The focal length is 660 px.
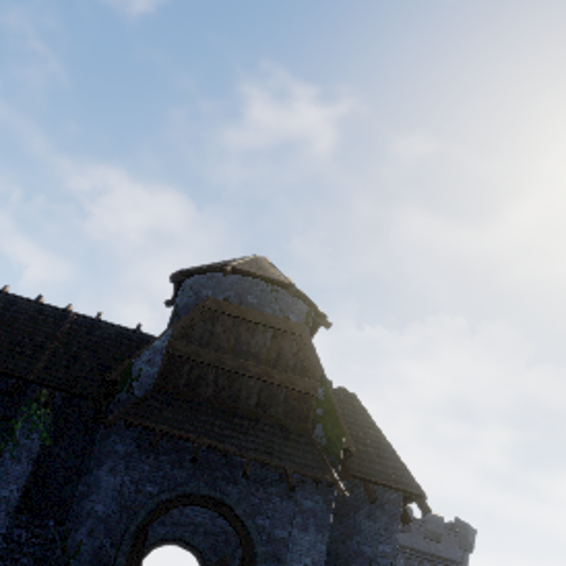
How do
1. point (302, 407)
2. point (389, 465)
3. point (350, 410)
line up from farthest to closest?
point (350, 410) → point (389, 465) → point (302, 407)

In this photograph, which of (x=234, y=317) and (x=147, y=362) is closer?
(x=147, y=362)

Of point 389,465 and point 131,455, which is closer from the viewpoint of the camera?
point 131,455

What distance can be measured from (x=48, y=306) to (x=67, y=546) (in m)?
9.42

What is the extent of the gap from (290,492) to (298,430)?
1.60m

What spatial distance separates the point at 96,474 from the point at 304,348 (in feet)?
21.9

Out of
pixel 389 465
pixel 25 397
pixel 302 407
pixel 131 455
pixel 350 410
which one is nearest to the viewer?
pixel 131 455

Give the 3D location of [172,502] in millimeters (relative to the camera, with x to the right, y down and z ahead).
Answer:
(-2887, 5534, 17303)

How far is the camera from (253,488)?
58.4 feet

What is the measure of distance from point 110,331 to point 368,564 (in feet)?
36.2

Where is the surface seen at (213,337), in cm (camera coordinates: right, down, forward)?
(-209, 156, 1937)

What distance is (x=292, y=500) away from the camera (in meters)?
17.9

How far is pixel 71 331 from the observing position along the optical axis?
2256 cm

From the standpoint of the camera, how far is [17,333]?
2170cm

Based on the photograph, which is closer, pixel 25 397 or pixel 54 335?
pixel 25 397

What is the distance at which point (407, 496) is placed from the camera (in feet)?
71.5

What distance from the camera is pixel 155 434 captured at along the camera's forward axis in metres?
17.0

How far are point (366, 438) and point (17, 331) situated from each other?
475 inches

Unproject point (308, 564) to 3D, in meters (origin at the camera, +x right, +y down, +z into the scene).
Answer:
(0.54, 6.92, 17.29)

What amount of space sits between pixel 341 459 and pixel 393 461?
134 inches

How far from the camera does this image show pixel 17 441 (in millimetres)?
19706

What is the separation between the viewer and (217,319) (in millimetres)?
19634

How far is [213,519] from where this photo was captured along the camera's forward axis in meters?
28.3
